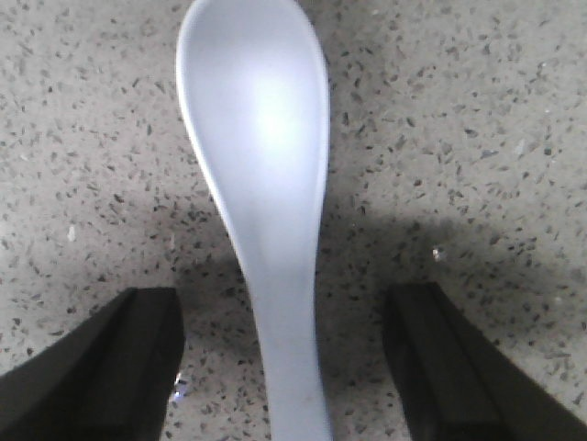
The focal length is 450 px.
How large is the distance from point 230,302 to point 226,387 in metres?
0.03

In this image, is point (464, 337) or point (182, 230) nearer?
point (464, 337)

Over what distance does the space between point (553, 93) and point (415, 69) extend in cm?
3.9

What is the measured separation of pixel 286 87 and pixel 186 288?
0.07 meters

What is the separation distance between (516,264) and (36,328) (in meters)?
0.15

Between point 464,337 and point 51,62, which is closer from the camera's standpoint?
point 464,337

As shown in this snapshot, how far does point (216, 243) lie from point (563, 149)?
10.3 cm

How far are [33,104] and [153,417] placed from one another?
0.323ft

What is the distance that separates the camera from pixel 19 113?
0.448ft

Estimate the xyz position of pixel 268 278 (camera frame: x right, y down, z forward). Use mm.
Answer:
(-4, 21, 122)

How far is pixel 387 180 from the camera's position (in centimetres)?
13.4

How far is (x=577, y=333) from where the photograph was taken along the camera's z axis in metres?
0.14

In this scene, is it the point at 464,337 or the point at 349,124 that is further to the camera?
the point at 349,124

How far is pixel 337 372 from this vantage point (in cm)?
14.0

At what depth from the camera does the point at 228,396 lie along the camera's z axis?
0.14 meters

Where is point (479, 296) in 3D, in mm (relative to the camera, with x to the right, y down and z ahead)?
(58, 28, 134)

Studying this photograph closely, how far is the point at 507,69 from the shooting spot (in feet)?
0.42

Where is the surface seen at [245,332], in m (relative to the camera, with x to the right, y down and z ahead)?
(-0.011, 0.040, 0.138)

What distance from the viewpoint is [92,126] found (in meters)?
0.14

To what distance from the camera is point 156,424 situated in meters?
0.09

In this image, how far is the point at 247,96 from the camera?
118mm
